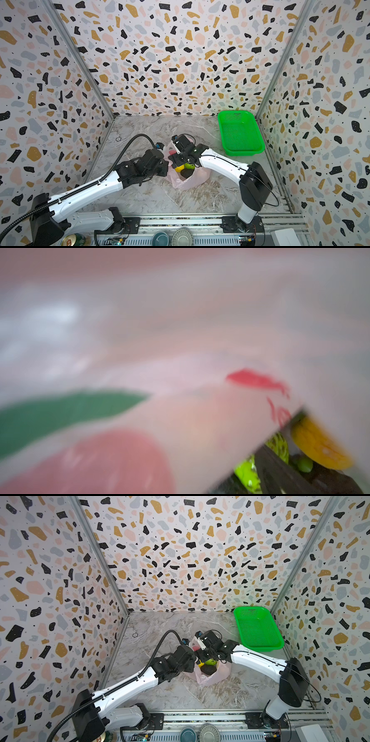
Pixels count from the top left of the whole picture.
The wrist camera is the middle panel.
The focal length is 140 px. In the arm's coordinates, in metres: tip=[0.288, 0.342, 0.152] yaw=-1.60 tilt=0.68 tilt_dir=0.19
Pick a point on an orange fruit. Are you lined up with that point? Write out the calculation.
Orange fruit: pixel (317, 446)
Spot straight below the gripper: (202, 420)
Error right in the picture: about 0.152 m
Error up in the picture: about -0.026 m
Picture right, in the arm's axes = (cos(yaw), sin(yaw)) = (cos(-1.60), sin(-1.60)) = (-0.029, -1.000)
Picture up, in the arm's axes = (-sin(yaw), cos(yaw)) = (1.000, -0.029)
Move = error right * picture right + error up * picture up = 0.152 * (-0.029, -1.000) + (-0.026) * (1.000, -0.029) = (-0.030, -0.151) m
Goal = tip + move = (0.288, 0.342) + (-0.030, -0.151) = (0.258, 0.191) m
Distance to move = sqrt((-0.030)^2 + (-0.151)^2) = 0.154 m
Lined up (within 0.02 m)? 0.154 >= 0.02, so no
